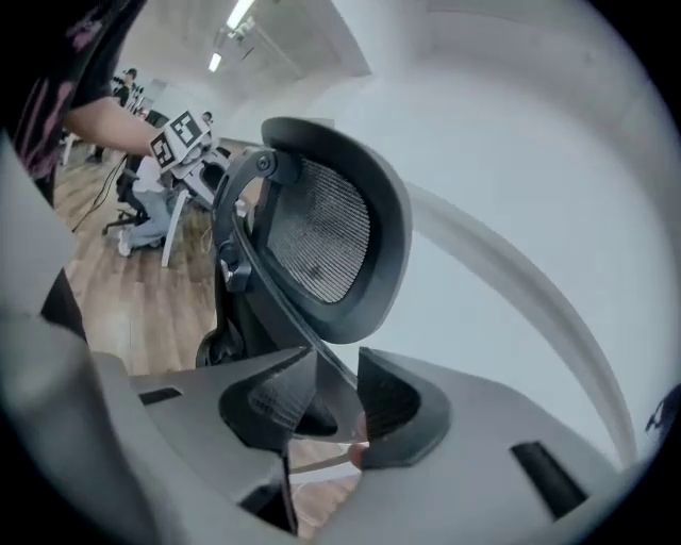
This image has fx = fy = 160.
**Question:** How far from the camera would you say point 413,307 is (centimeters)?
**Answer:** Approximately 79.8 centimeters.

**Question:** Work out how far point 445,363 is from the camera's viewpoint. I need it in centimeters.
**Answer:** Approximately 67.5 centimeters.

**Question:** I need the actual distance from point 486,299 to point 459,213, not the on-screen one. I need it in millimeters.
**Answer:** Approximately 444 millimeters.

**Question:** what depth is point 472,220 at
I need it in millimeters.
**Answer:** Approximately 585 millimeters.

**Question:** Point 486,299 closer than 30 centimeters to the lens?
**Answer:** No.

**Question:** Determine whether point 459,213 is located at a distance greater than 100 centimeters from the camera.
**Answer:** No.

